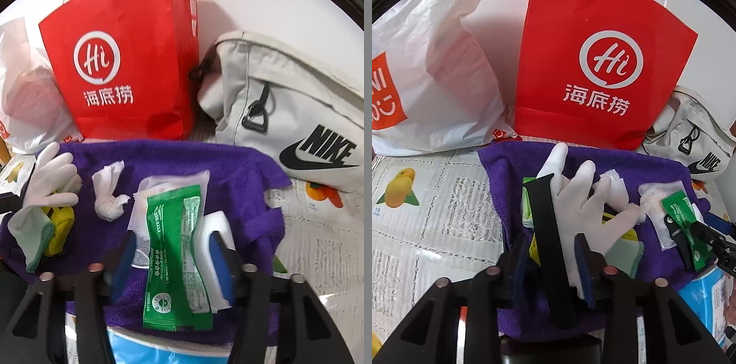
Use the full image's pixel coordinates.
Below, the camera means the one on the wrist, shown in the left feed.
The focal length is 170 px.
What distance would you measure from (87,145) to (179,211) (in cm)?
18.7

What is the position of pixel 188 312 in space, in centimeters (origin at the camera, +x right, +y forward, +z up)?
(0.6, 9.3, -8.9)

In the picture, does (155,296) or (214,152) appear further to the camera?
(214,152)

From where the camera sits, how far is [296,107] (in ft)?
0.503

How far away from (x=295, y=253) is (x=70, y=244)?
266 millimetres

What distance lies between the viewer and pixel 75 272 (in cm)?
14.3

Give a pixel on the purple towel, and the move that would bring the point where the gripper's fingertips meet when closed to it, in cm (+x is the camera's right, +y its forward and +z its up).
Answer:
[239,178], offset (7.1, 6.3, 4.6)

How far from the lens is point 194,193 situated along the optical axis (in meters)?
0.153

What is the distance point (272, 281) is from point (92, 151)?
0.865 feet

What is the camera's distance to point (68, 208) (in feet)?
0.521

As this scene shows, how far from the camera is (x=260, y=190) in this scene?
0.543 feet

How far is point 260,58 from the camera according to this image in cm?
14.4

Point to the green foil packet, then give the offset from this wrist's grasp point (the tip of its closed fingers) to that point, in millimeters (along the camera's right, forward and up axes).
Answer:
[176,251], offset (2, -4, -10)

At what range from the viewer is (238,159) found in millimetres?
202

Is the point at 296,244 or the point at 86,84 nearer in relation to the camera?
the point at 296,244

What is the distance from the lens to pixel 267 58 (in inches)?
5.51

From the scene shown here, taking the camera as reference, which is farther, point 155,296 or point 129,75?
point 129,75

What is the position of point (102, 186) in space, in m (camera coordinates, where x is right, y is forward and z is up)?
(-0.099, 0.198, -0.005)

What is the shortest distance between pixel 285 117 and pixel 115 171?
0.224 meters
